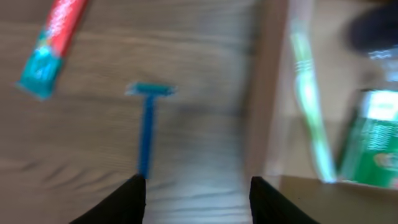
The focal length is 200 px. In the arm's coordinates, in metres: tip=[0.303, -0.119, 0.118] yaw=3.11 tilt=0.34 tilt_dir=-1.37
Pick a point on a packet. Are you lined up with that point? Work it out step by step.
Packet: pixel (373, 140)
Spot straight below the gripper: (208, 129)
Gap right in the picture ~ 0.148 m
Gap up in the picture ~ -0.001 m
Picture right, in the arm's axes = (cos(yaw), sin(yaw)) = (cos(3.11), sin(3.11)) = (-1.000, 0.032)
Picture up, in the arm's axes = (-sin(yaw), cos(yaw)) = (-0.032, -1.000)
Move = gap right * picture right + gap up * picture up = 0.148 * (-1.000, 0.032) + (-0.001) * (-0.032, -1.000) = (-0.148, 0.006) m
Target = tip + move = (0.303, -0.119) + (-0.148, 0.006) = (0.155, -0.113) m
Distance to move = sqrt((-0.148)**2 + 0.006**2) = 0.148 m
Lined up (within 0.02 m)? 0.148 >= 0.02, so no
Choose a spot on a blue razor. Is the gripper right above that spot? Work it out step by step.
Blue razor: pixel (147, 127)
Spot straight below the gripper: (208, 129)
Gap right in the picture ~ -0.068 m
Gap up in the picture ~ 0.000 m
Picture right, in the arm's axes = (cos(yaw), sin(yaw)) = (cos(3.11), sin(3.11)) = (-1.000, 0.032)
Picture up, in the arm's axes = (-sin(yaw), cos(yaw)) = (-0.032, -1.000)
Move = gap right * picture right + gap up * picture up = -0.068 * (-1.000, 0.032) + 0.000 * (-0.032, -1.000) = (0.068, -0.002) m
Target = tip + move = (0.303, -0.119) + (0.068, -0.002) = (0.371, -0.121) m
Distance to move = sqrt(0.068**2 + (-0.002)**2) = 0.068 m
Lined up (within 0.02 m)? 0.068 >= 0.02, so no
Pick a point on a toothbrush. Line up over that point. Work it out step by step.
Toothbrush: pixel (309, 102)
Spot straight below the gripper: (208, 129)
Gap right in the picture ~ 0.102 m
Gap up in the picture ~ 0.030 m
Picture right, in the arm's axes = (cos(yaw), sin(yaw)) = (cos(3.11), sin(3.11)) = (-1.000, 0.032)
Picture up, in the arm's axes = (-sin(yaw), cos(yaw)) = (-0.032, -1.000)
Move = gap right * picture right + gap up * picture up = 0.102 * (-1.000, 0.032) + 0.030 * (-0.032, -1.000) = (-0.103, -0.027) m
Target = tip + move = (0.303, -0.119) + (-0.103, -0.027) = (0.200, -0.146) m
Distance to move = sqrt((-0.103)**2 + (-0.027)**2) = 0.106 m
Lined up to begin with (within 0.02 m)? 0.106 >= 0.02, so no
